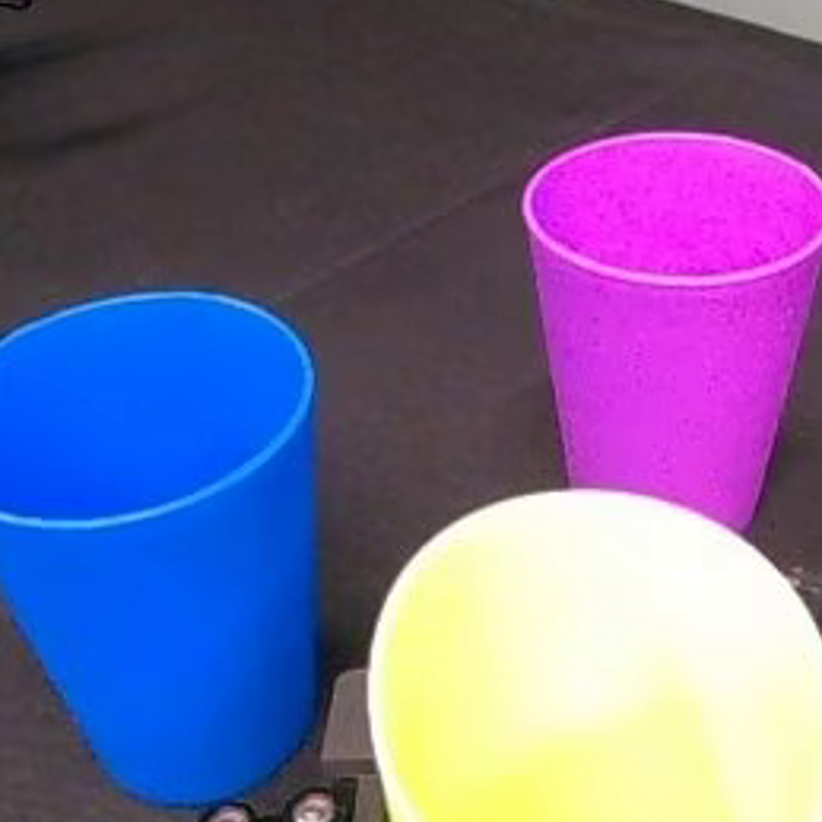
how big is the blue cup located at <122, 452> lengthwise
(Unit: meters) Roughly 0.092 m
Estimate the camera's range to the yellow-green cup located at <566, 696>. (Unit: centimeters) Roughly 18.2 cm
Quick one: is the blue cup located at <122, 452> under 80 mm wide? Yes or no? Yes
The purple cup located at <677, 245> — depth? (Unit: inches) Roughly 11.8 in
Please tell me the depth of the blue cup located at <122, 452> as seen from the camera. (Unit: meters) Roughly 0.245 m
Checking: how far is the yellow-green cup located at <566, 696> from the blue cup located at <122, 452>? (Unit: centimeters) Roughly 11.0 cm
